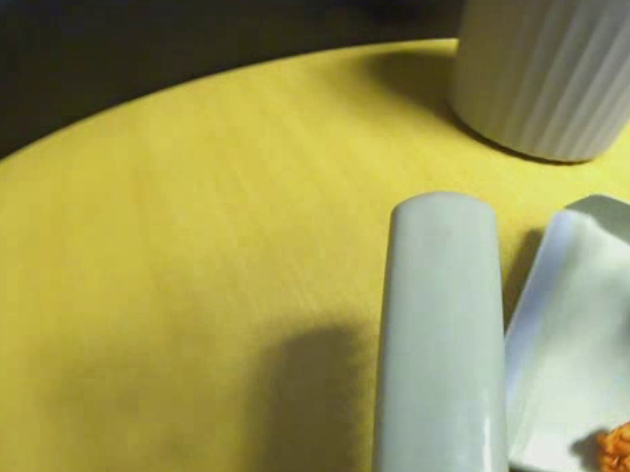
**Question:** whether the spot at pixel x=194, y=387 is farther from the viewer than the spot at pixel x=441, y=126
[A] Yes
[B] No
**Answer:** B

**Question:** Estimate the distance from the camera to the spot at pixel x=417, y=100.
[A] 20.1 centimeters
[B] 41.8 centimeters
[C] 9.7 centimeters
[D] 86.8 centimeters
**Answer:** B

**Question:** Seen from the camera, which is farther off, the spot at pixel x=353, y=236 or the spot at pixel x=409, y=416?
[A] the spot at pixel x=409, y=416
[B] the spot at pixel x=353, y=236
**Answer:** B

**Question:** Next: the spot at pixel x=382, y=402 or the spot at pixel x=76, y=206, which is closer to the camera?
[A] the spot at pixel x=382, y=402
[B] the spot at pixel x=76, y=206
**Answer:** A

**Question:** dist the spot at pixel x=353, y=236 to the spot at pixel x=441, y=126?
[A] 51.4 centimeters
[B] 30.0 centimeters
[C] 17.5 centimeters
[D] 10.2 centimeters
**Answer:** C

